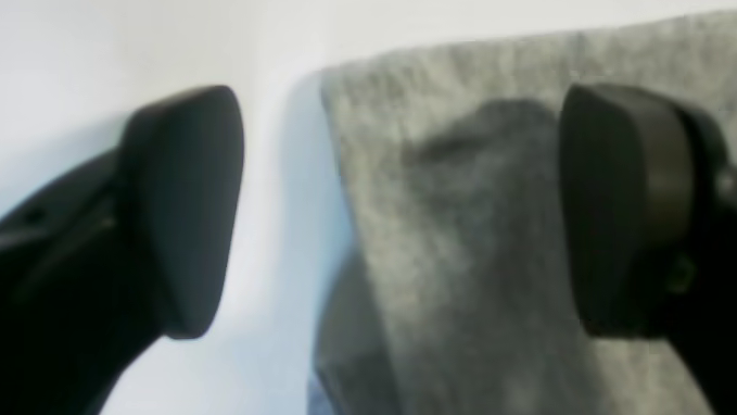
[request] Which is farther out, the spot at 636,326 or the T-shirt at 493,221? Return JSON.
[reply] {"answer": "T-shirt at 493,221"}
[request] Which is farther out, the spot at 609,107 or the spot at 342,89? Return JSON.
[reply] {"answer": "spot at 342,89"}
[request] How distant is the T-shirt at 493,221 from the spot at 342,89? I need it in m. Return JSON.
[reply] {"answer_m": 0.041}
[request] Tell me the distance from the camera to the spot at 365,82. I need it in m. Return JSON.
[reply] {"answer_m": 0.121}
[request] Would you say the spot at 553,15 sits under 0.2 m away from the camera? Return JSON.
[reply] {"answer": true}
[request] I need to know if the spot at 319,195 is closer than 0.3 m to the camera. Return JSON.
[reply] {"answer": true}
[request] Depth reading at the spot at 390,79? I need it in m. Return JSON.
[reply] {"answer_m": 0.120}
